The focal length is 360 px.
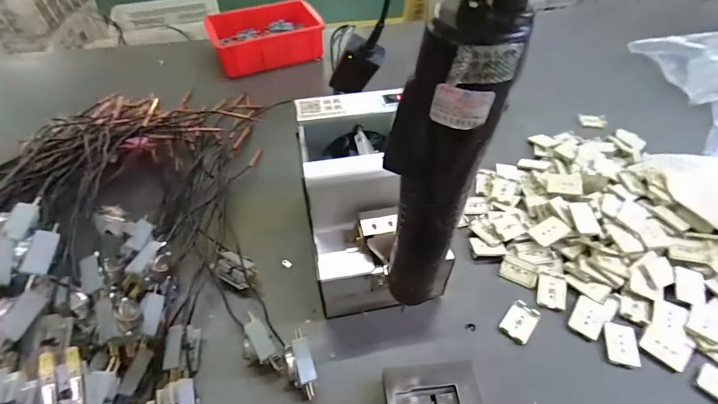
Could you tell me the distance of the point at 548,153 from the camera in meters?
0.51

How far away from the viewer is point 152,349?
329mm

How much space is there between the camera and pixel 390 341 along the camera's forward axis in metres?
0.37

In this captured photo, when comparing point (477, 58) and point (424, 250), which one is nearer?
point (477, 58)

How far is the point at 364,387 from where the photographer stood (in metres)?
0.34

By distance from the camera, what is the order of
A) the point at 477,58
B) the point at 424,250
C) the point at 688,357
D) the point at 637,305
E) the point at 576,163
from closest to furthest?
the point at 477,58 → the point at 424,250 → the point at 688,357 → the point at 637,305 → the point at 576,163

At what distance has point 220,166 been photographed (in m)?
0.49

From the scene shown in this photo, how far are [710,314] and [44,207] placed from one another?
2.073 feet

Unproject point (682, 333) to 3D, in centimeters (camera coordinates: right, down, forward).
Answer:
(30.9, 12.5, 34.7)

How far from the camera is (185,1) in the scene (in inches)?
76.07

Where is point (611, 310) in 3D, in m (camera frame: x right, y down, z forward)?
(0.255, 0.109, 0.369)

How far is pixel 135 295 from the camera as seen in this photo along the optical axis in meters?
0.33

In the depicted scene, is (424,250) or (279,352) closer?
(424,250)

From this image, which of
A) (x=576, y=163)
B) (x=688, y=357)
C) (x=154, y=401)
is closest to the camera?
(x=154, y=401)

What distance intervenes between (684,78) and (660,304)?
46.2 cm

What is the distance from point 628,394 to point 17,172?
0.59 m

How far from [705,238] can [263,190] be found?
51.5 cm

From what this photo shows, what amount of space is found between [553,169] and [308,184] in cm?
35.6

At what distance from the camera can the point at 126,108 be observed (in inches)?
20.16

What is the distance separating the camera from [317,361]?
1.142 ft

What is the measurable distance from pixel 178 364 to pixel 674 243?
52.3 cm

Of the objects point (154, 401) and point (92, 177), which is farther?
point (92, 177)

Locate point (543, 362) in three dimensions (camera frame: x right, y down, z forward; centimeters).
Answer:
(17.5, 15.2, 34.6)
